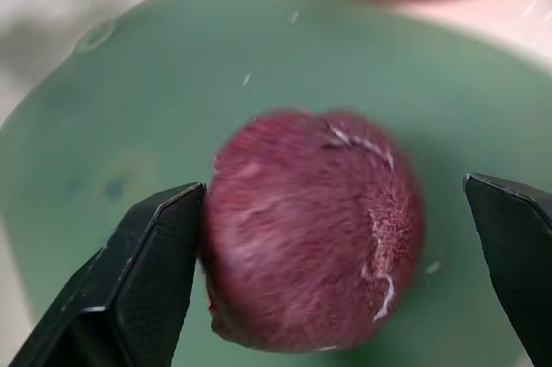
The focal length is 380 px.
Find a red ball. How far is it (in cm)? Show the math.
Position in the image: (312, 210)
Endpoints: (311, 350), (315, 115)
Size in the image = sqrt((315 - 311)^2 + (350 - 115)^2) = 235 px
True size ≈ 5.4 cm
Depth = focal length * true size / size in the image = 380 * 5.4 / 235 = 8.7 cm
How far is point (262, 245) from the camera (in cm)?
8.1
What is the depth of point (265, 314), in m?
0.079
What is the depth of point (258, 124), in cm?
8.9
